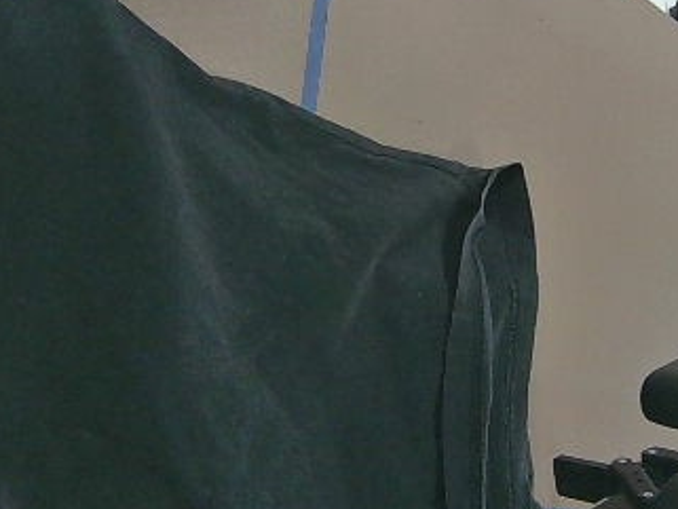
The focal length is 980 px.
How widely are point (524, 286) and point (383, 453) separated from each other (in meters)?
0.14

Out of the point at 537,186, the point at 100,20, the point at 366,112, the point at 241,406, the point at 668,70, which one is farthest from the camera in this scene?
the point at 668,70

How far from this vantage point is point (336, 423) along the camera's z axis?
0.48m

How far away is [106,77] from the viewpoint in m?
0.42

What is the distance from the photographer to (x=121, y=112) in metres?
0.42

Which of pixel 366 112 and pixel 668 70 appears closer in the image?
pixel 366 112

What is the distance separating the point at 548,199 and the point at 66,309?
339mm

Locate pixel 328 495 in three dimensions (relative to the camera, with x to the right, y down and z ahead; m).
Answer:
(-0.004, 0.111, 0.468)

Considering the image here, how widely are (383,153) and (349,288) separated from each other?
0.08m

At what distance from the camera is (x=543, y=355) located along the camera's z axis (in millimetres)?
607

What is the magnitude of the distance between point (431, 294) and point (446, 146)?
9.4 centimetres

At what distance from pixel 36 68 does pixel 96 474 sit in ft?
0.52

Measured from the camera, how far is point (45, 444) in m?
0.39

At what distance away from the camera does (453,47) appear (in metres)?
0.59

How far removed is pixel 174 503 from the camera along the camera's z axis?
0.41 m

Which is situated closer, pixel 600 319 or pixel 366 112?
pixel 366 112

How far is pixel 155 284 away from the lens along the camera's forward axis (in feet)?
1.39

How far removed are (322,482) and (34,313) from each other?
155 millimetres

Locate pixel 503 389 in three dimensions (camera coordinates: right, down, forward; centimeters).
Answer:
(9.3, 7.7, 55.7)

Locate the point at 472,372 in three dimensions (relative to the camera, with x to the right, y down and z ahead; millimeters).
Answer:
(73, 65, 542)

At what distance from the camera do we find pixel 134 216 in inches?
16.60

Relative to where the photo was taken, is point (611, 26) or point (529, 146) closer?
point (529, 146)

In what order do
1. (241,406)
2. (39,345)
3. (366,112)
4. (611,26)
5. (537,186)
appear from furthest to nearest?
(611,26)
(537,186)
(366,112)
(241,406)
(39,345)
